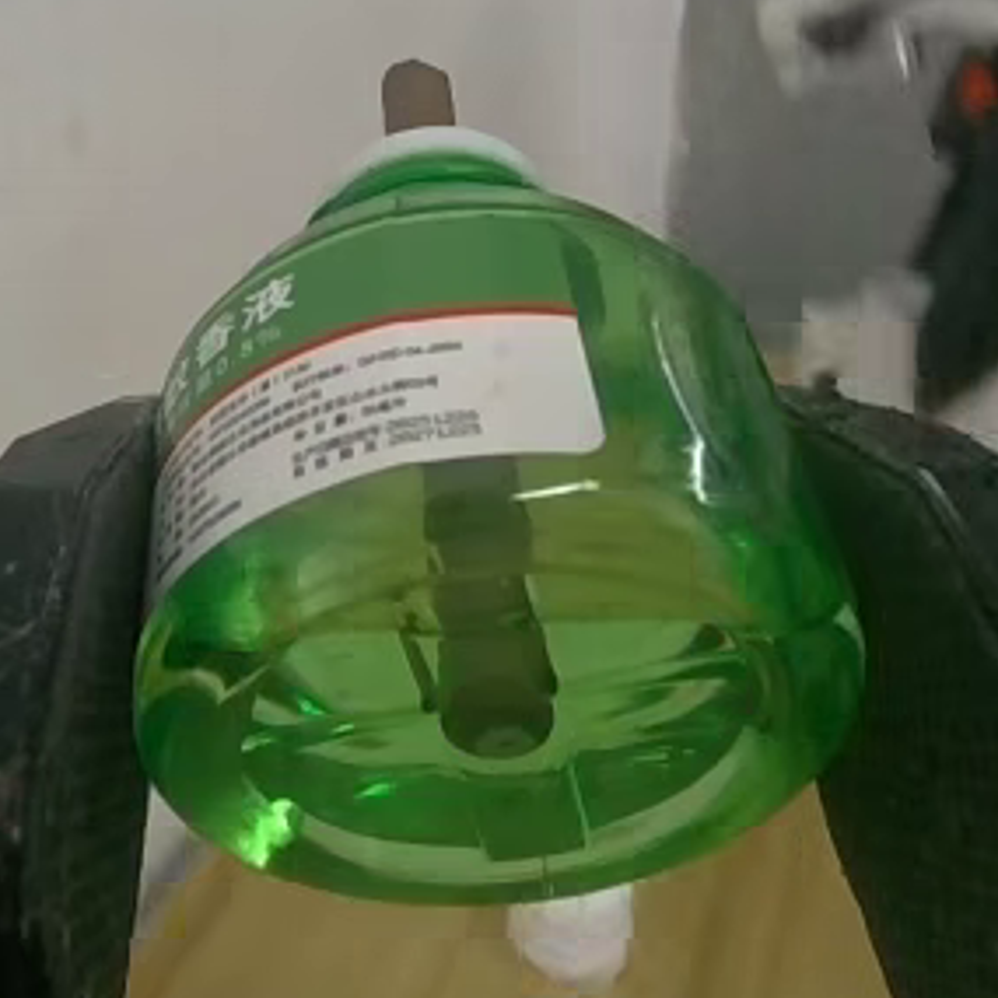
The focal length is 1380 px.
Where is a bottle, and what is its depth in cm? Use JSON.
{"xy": [506, 635], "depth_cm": 7.2}
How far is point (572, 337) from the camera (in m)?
0.075
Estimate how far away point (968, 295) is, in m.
0.313
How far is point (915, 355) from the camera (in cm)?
32.0
